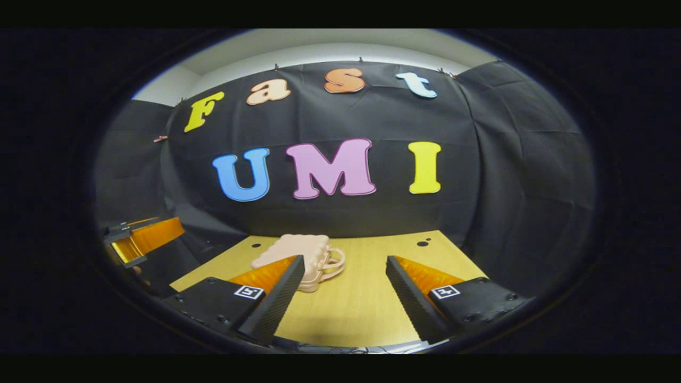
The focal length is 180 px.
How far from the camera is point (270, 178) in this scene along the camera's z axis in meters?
0.743

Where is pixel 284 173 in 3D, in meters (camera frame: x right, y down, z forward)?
(-0.259, -0.117, 0.740)

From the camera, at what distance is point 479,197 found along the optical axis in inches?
28.51

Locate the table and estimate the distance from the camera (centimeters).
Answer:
[362, 298], 43.1 centimeters

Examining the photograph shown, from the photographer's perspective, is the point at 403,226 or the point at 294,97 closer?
the point at 294,97

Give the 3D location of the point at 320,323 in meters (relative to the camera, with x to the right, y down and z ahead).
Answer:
(-0.058, 0.393, 0.332)

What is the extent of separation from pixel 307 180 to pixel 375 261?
49.8cm

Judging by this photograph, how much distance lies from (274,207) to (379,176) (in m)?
0.530

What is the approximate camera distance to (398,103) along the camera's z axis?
664 millimetres

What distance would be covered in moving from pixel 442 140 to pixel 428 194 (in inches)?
12.58

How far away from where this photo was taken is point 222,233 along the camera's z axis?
828 millimetres

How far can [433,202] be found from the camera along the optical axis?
757 mm

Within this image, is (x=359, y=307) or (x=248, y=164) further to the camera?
(x=248, y=164)

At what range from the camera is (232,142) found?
66.0cm

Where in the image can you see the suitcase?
[298,250]

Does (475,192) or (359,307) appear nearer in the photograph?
(359,307)

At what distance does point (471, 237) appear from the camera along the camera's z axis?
759 millimetres

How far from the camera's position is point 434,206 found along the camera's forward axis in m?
0.762

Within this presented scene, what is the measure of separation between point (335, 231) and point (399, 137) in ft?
1.980
